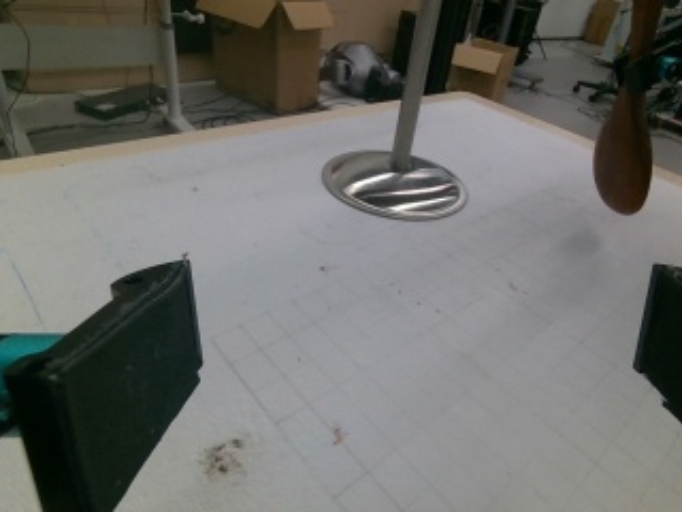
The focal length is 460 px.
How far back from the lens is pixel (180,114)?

Around 204.2 cm.

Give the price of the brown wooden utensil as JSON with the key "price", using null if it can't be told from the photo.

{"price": null}

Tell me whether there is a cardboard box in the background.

Yes, there is a cardboard box in the background.

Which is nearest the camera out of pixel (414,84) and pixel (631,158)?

Pixel (631,158).

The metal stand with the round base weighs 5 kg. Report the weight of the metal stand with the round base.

The metal stand weighs 5 kg.

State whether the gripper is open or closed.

The gripper is open.

